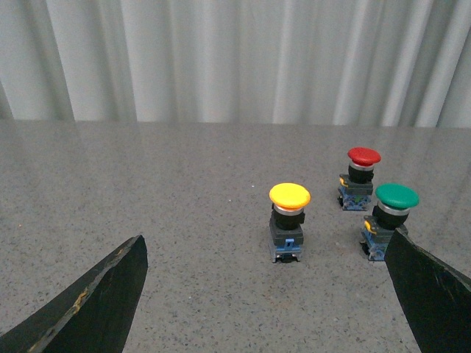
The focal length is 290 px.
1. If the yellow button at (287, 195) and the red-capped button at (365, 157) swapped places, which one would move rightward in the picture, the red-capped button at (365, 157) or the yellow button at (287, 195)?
the yellow button
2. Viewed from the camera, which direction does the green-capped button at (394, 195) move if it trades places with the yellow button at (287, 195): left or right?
left
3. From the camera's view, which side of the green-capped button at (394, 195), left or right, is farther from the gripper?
right
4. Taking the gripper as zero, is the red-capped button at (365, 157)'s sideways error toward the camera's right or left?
right
